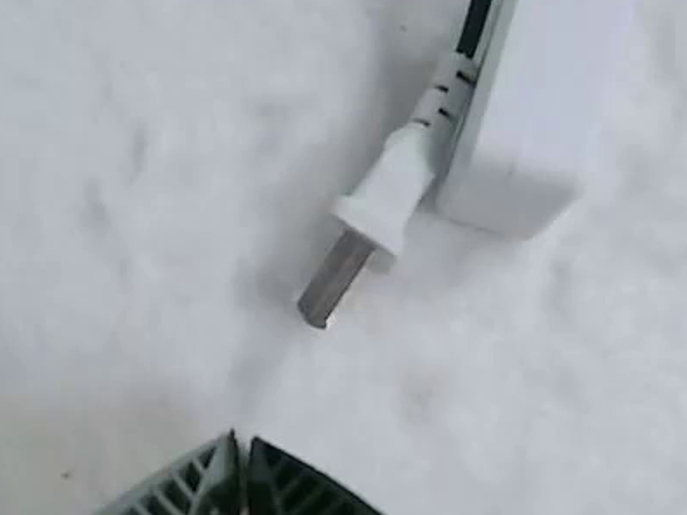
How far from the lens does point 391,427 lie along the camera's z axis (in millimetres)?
140

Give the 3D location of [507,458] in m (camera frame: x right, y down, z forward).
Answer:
(0.029, 0.036, 0.139)

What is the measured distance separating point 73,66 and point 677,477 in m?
0.136

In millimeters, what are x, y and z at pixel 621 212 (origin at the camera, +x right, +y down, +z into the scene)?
(52, -8, 152)

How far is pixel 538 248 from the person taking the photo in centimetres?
15.0

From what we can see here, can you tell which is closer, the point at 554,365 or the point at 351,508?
the point at 351,508

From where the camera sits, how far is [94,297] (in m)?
0.143

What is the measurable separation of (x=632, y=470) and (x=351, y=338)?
0.177 ft

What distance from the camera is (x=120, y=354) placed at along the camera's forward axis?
0.141 meters

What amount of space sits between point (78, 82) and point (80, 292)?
43 mm

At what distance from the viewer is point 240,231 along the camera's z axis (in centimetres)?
14.8

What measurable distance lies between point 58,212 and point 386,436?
0.075 meters

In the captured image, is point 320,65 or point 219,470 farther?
point 320,65

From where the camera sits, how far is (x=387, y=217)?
14.0cm

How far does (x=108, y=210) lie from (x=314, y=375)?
5.1cm

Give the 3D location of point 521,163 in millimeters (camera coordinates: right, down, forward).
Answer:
(29, -15, 132)

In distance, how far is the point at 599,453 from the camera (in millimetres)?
140

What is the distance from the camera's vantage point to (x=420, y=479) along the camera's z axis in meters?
0.138

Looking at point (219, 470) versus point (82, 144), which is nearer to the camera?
point (219, 470)

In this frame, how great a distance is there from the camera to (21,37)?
0.514ft

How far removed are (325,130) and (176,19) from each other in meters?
0.038
